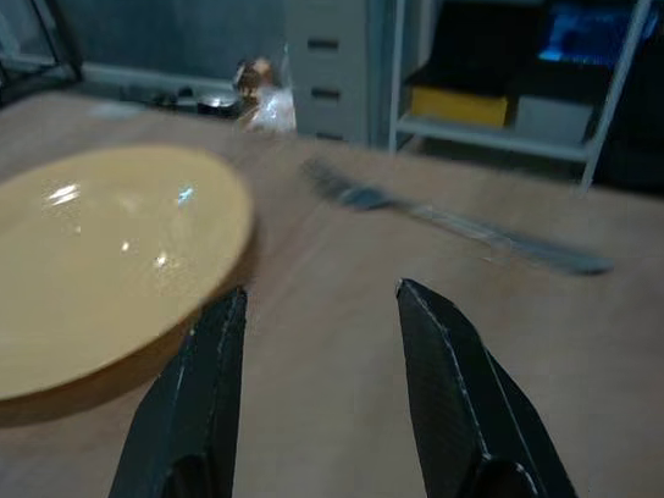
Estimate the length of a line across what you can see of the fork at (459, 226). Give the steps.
Real size ≈ 16.0 cm
Edges: (306, 174), (597, 274)
Size in pixels = sqrt((597 - 306)^2 + (274 - 174)^2) = 308 px
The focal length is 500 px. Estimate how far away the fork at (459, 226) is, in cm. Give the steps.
Distance = focal length * real size / size in pixels = 500 * 16.0 / 308 = 26.0 cm
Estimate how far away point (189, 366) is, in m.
0.076
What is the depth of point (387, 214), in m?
0.262
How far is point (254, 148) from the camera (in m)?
0.339
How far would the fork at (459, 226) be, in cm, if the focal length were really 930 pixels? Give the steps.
Distance = focal length * real size / size in pixels = 930 * 16.0 / 308 = 48.3 cm
